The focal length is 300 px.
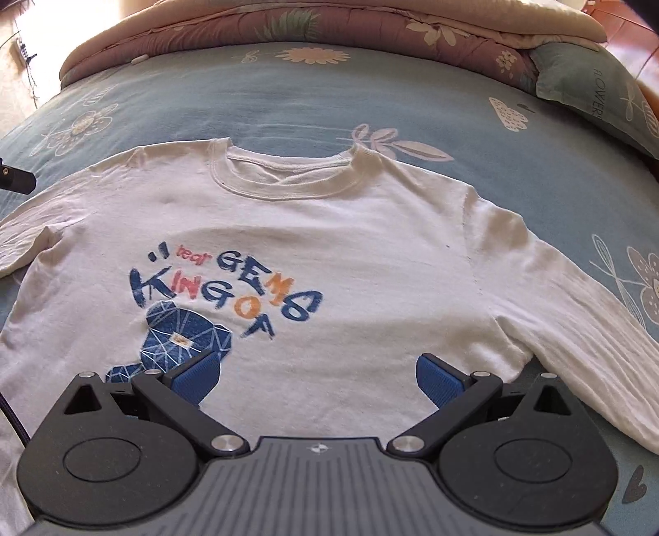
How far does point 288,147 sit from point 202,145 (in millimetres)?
99

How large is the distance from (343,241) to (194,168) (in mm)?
181

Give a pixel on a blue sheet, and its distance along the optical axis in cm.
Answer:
(288,95), 37.8 cm

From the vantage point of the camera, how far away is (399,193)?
0.252 m

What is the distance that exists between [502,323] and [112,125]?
0.567 meters

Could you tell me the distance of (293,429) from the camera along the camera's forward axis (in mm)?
152

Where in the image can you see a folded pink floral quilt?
[329,29]

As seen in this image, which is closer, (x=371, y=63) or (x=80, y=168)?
(x=80, y=168)

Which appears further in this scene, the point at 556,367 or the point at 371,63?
the point at 371,63

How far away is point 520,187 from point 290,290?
272mm

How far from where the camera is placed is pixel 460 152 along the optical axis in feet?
0.980

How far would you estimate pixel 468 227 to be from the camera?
22.5 centimetres

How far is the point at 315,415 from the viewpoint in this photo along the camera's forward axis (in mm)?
156

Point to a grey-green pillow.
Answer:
(593, 86)

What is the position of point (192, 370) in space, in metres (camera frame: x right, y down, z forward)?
(-0.047, 0.033, 0.106)

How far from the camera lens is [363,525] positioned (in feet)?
0.119

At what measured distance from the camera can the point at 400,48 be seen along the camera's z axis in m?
0.539

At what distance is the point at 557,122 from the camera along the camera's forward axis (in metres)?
0.404

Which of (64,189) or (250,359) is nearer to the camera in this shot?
(250,359)

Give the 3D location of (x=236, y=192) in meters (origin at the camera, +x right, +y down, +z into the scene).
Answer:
(-0.072, -0.079, 0.255)

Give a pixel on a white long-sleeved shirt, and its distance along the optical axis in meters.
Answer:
(370,256), 0.213 meters
